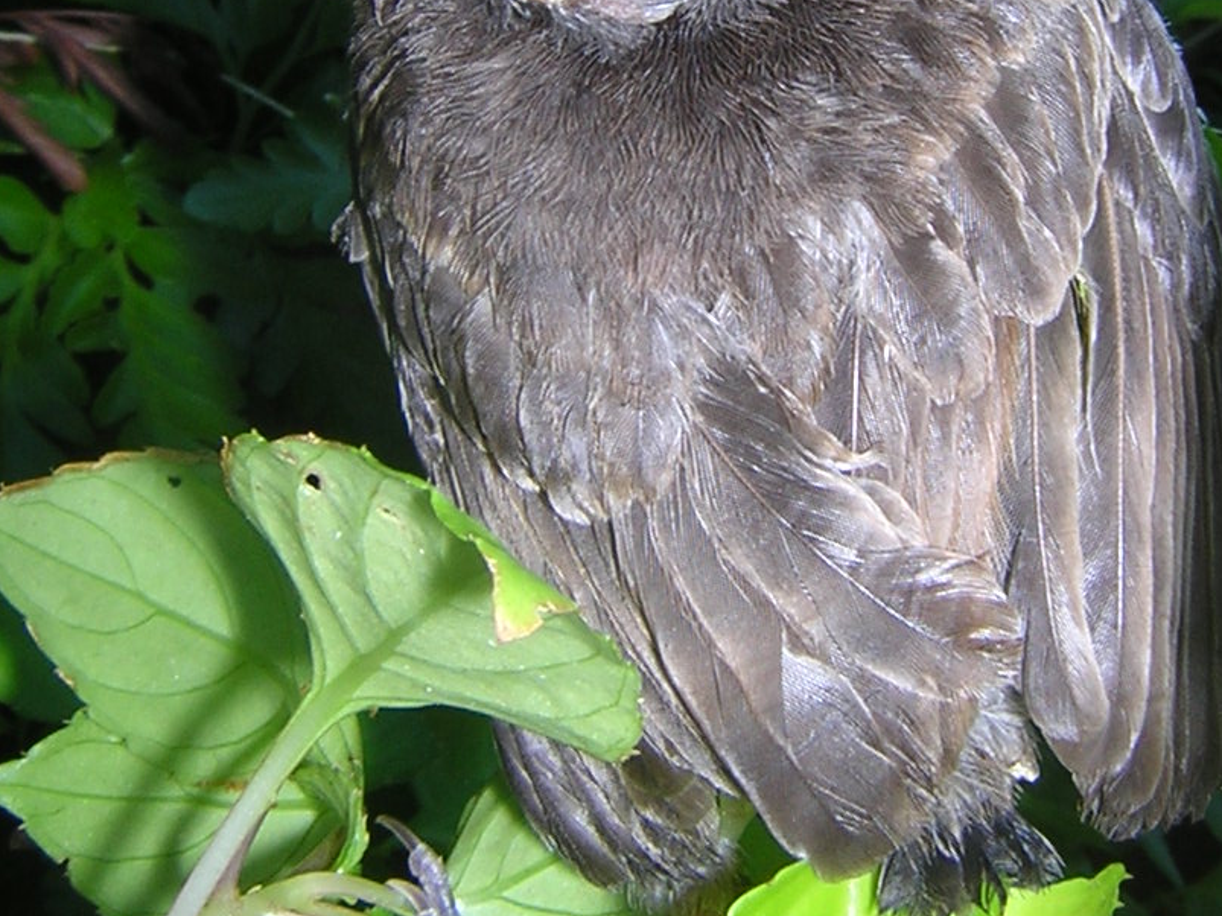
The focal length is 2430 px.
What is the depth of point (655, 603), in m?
0.19
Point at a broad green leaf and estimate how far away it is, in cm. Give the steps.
Pixel: (420, 601)
Opposite edges: (225, 460), (626, 752)
Size in pixels = √((626 − 225)² + (752 − 460)²) = 496 px
True size ≈ 3.1 cm
Depth = focal length × true size / size in pixels = 2430 × 3.1 / 496 = 15.2 cm
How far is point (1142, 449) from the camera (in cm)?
21.0
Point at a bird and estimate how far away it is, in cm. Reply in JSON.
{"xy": [805, 285], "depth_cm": 19.6}
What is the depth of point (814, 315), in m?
0.20
